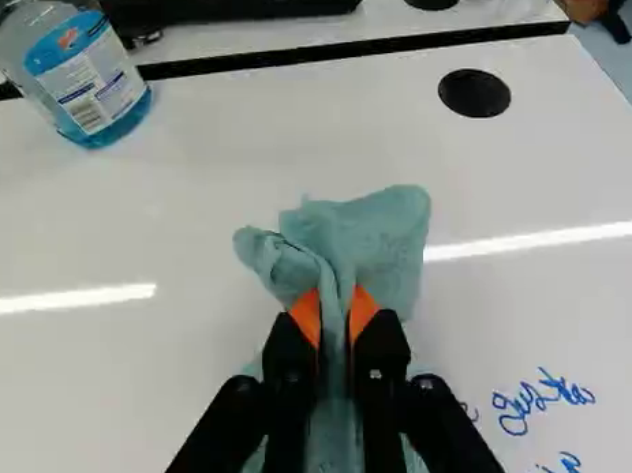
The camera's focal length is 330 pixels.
Any idea how far the white table seen at [210, 213] is from the spot at pixel [149, 247], in m? Round it. It may not be in the frame, in which case answer "unknown".
0.07 meters
Guess how far the blue handwriting seen at [543, 401] is from the lens. I need it in m. Round it. It may not be in the frame, in which case answer "unknown".
The depth is 0.24 meters.
